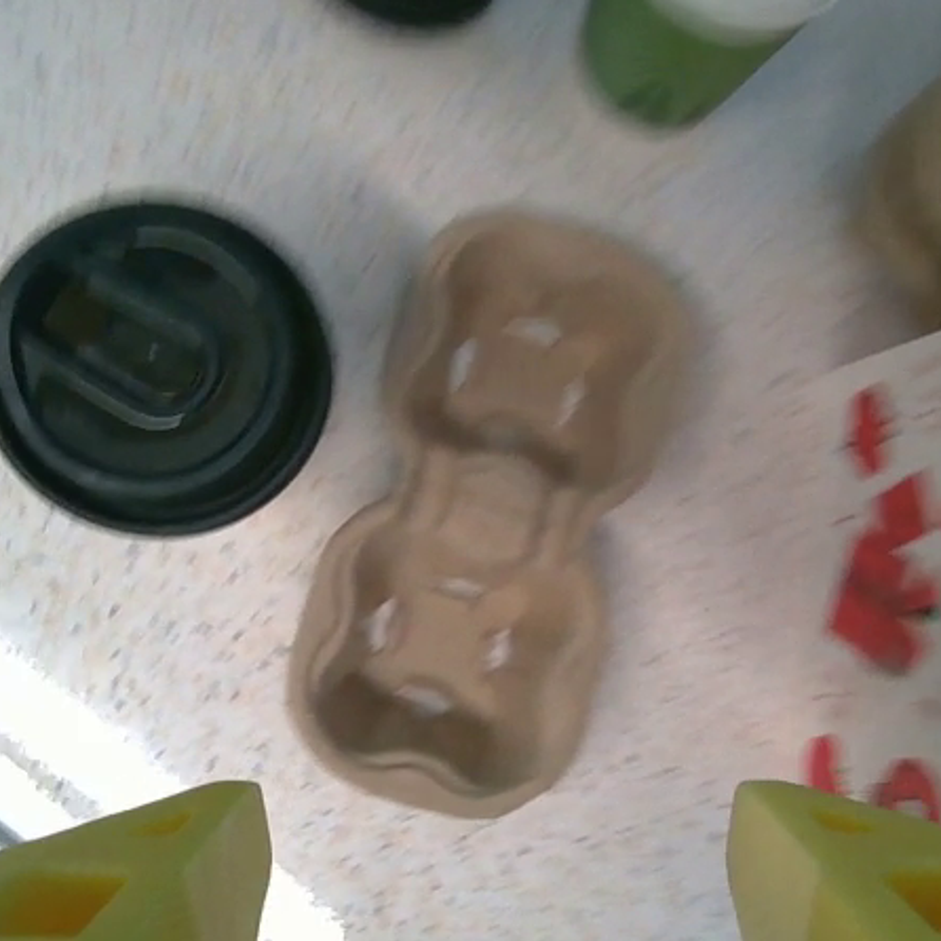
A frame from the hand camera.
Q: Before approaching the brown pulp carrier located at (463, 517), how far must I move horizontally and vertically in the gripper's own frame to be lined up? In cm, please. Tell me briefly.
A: Move the gripper 1.0 cm left and 5.7 cm down.
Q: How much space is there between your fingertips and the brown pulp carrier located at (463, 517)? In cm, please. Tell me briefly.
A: Approximately 20.0 cm.
